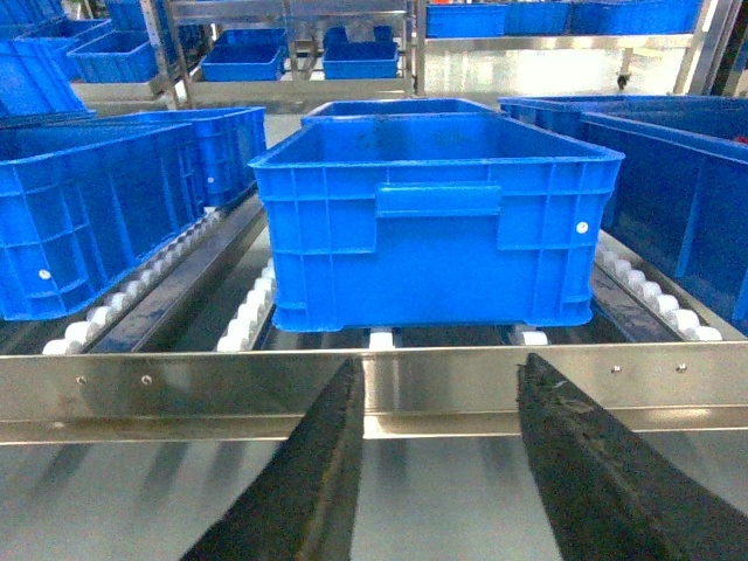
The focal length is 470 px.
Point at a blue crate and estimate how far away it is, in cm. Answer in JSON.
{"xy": [429, 219], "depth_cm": 40.6}
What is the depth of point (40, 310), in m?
0.484
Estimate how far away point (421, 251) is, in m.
0.420
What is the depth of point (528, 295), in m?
0.443
